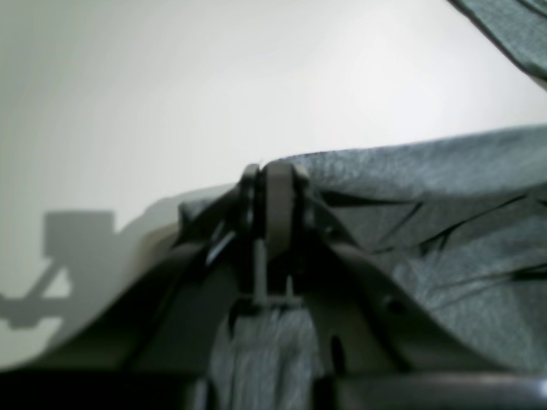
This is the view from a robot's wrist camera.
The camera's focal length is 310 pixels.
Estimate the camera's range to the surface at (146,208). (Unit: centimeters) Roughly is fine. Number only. 25
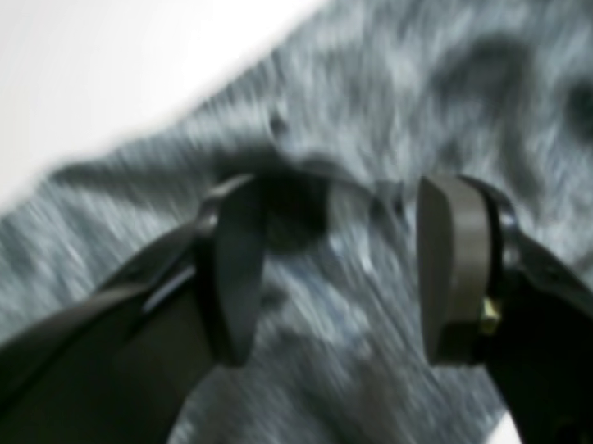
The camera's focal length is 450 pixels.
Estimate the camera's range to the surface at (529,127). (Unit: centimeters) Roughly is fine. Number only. 15
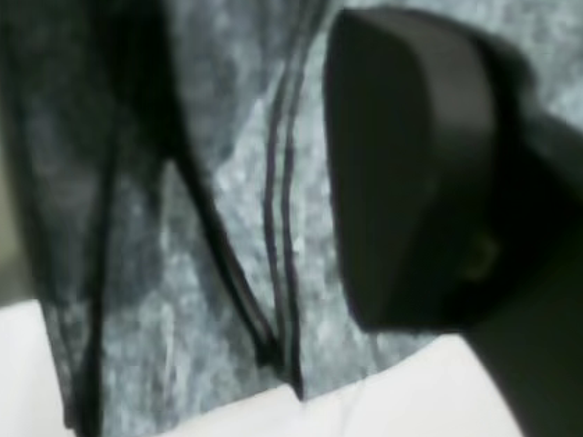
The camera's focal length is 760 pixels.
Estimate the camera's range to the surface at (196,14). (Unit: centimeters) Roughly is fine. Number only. 12
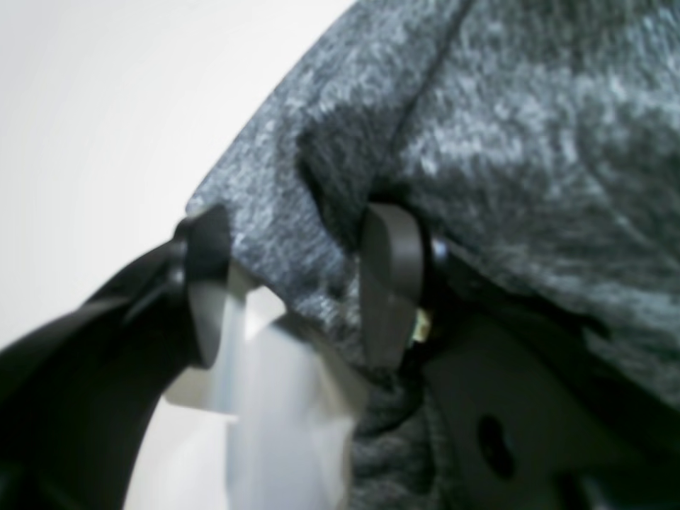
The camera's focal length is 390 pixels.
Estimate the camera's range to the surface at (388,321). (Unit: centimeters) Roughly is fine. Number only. 9
